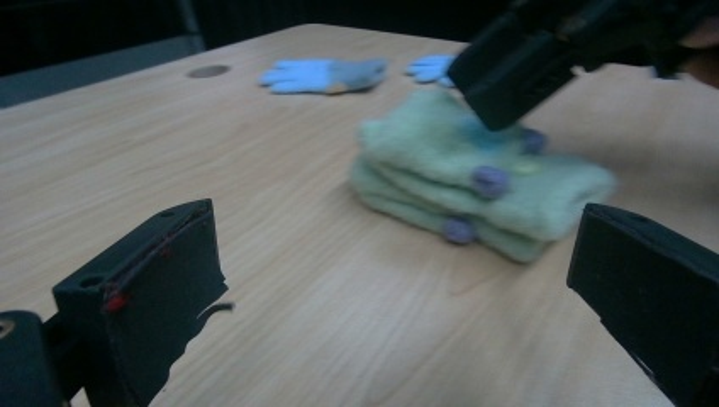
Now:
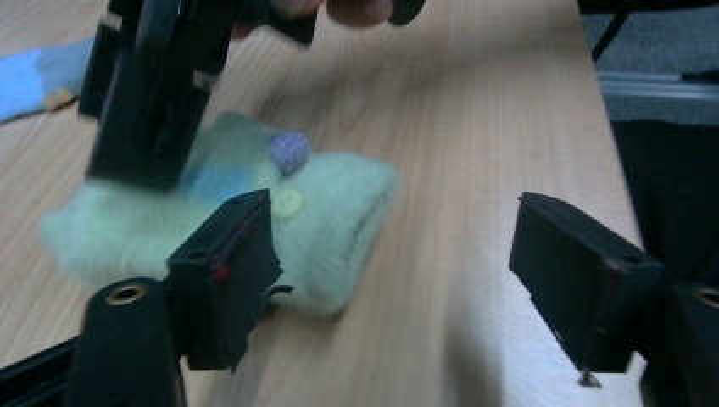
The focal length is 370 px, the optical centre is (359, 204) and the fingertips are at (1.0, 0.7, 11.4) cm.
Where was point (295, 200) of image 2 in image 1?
[532, 166]
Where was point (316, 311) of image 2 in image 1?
[511, 255]
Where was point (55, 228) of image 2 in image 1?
[369, 127]
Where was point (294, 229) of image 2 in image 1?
[530, 181]
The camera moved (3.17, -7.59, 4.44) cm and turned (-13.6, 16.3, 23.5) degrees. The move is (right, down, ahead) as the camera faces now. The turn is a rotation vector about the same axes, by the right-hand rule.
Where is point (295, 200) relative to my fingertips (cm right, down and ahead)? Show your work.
Match in image 1: (532, 166)
Lens distortion: small
With the camera's turn undone = (532, 166) rotated by (13.6, -16.3, -23.5) degrees = (380, 36)
Disparity in y = 36 - 200 = -164 px
Pixels from centre = 36 - 204 = -168 px
Depth = (focal length * move down - pixels from centre * move ahead) / disparity = (370 * (-7.59) - (-168) * 4.44) / (-164) = (-2808.3 - (-745.92)) / (-164) = -2062.38 / (-164) = 12.6 cm
Right of the camera = (x - centre x) * depth / focal length = (295 - 359) * 12.6 / 370 = -2.2 cm
Down from the camera = (y - centre y) * depth / focal length = (200 - 204) * 12.6 / 370 = -0.1 cm
Offset = (right, down, depth) - fingertips = (-2.2, -0.1, 12.6) - (1.0, 0.7, 11.4) = (-3.2, -0.8, 1.2) cm
Between the fingers? maybe
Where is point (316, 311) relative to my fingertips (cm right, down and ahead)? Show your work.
Match in image 1: (511, 255)
Lens distortion: small
With the camera's turn undone = (511, 255) rotated by (13.6, -16.3, -23.5) degrees = (391, 128)
Disparity in y = 128 - 311 = -183 px
Pixels from centre = 128 - 204 = -76 px
Depth = (focal length * move down - pixels from centre * move ahead) / disparity = (370 * (-7.59) - (-76) * 4.44) / (-183) = (-2808.3 - (-337.44)) / (-183) = -2470.86 / (-183) = 13.5 cm
Right of the camera = (x - centre x) * depth / focal length = (316 - 359) * 13.5 / 370 = -1.6 cm
Down from the camera = (y - centre y) * depth / focal length = (311 - 204) * 13.5 / 370 = 3.9 cm
Offset = (right, down, depth) - fingertips = (-1.6, 3.9, 13.5) - (1.0, 0.7, 11.4) = (-2.6, 3.2, 2.1) cm
Between the fingers? no
